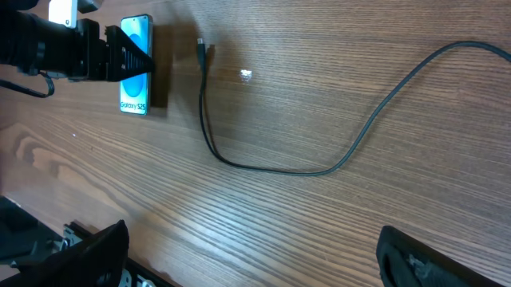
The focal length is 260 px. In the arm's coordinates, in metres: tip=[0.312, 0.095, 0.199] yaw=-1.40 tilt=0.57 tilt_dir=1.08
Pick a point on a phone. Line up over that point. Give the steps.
Phone: at (137, 24)
Where the gripper would land: (341, 160)
Offset right in the image ≈ -0.287 m
Offset up in the image ≈ 0.181 m
Image right, in the arm's axes = (cos(yaw), sin(yaw)) = (cos(-1.40), sin(-1.40)) = (0.170, -0.985)
Image up, in the arm's axes = (-sin(yaw), cos(yaw)) = (0.985, 0.170)
Move = offset right * image right + offset up * image up = -0.287 * (0.170, -0.985) + 0.181 * (0.985, 0.170) = (0.129, 0.313) m
Goal = tip + move = (0.312, 0.095) + (0.129, 0.313) = (0.441, 0.408) m
Length of the move = sqrt(0.129^2 + 0.313^2) = 0.339 m
Lined up to begin with (within 0.02 m)? 0.339 >= 0.02, so no
